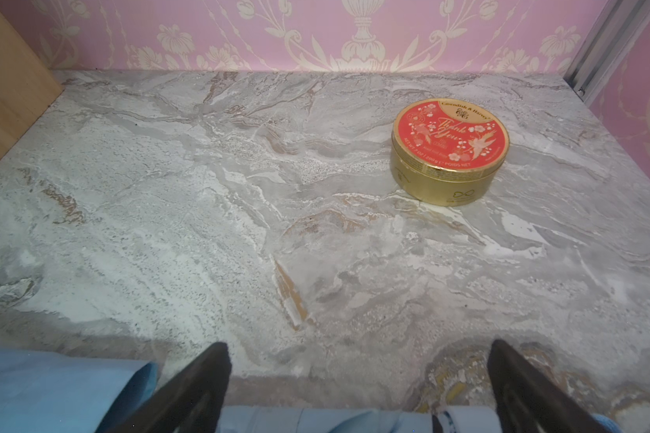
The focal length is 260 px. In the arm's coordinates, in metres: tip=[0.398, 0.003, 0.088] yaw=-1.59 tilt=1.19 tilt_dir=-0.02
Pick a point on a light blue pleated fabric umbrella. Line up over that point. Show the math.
Light blue pleated fabric umbrella: pixel (344, 427)
Going straight down, the gripper lands at: (355, 394)
Gap right in the picture ≈ -0.005 m
Gap up in the picture ≈ -0.017 m
Picture right, in the arm's axes = (cos(yaw), sin(yaw)) = (cos(-1.59), sin(-1.59)) = (-0.019, -1.000)
Picture up, in the arm's axes = (-sin(yaw), cos(yaw)) = (1.000, -0.019)
Move = gap right · picture right + gap up · picture up = -0.005 · (-0.019, -1.000) + (-0.017) · (1.000, -0.019) = (-0.017, 0.005) m
Goal = tip + move = (0.398, 0.003) + (-0.017, 0.005) = (0.381, 0.008) m
Distance to move = √((-0.017)² + 0.005²) = 0.018 m
Already lined up (within 0.02 m)? 0.018 < 0.02, so yes
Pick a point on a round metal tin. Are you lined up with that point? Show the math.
Round metal tin: pixel (450, 150)
Going straight down, the gripper lands at: (355, 394)
Gap right in the picture ≈ 0.076 m
Gap up in the picture ≈ 0.148 m
Picture right, in the arm's axes = (cos(yaw), sin(yaw)) = (cos(-1.59), sin(-1.59)) = (-0.019, -1.000)
Picture up, in the arm's axes = (-sin(yaw), cos(yaw)) = (1.000, -0.019)
Move = gap right · picture right + gap up · picture up = 0.076 · (-0.019, -1.000) + 0.148 · (1.000, -0.019) = (0.147, -0.079) m
Goal = tip + move = (0.398, 0.003) + (0.147, -0.079) = (0.545, -0.076) m
Distance to move = √(0.147² + (-0.079)²) = 0.167 m
Lined up (within 0.02 m)? 0.167 ≥ 0.02, so no
